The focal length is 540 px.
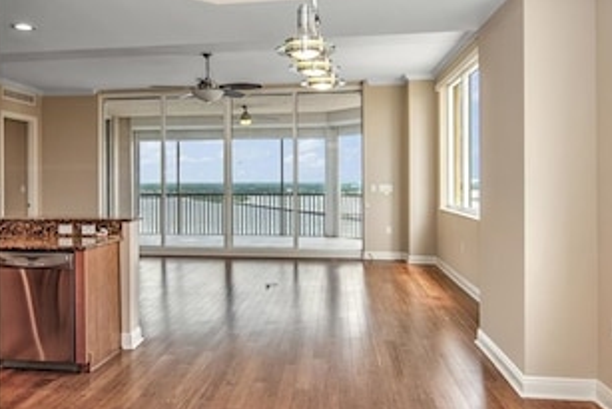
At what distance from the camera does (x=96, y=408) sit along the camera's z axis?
3172 millimetres

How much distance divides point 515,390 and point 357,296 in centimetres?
266

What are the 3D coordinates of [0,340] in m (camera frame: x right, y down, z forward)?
(-2.21, 0.97, 3.78)

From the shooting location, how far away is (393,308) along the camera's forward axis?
564 centimetres

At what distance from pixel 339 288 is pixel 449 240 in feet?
5.77

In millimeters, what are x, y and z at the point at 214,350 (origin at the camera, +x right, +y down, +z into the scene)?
(-738, 1124, 4240)

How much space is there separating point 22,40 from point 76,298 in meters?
2.39

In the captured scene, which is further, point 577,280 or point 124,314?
point 124,314

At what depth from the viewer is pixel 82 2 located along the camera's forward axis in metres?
3.49

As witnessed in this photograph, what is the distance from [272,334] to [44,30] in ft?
10.4

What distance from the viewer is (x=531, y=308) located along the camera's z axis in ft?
11.7

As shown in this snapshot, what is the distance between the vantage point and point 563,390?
3.53 metres

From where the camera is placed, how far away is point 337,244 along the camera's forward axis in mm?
8893

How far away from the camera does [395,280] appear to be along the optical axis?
709 centimetres

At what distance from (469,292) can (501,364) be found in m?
2.45

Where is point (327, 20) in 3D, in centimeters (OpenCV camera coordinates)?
(15, -139, 398)

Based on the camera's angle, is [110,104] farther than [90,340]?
Yes

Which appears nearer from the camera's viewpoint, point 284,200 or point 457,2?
point 457,2

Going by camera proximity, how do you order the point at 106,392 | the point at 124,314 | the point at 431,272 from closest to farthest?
the point at 106,392 → the point at 124,314 → the point at 431,272

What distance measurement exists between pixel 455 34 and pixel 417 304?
2.83 meters

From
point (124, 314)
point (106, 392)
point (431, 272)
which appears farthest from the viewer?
point (431, 272)

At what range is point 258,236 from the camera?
914 cm

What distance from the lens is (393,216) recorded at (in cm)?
857
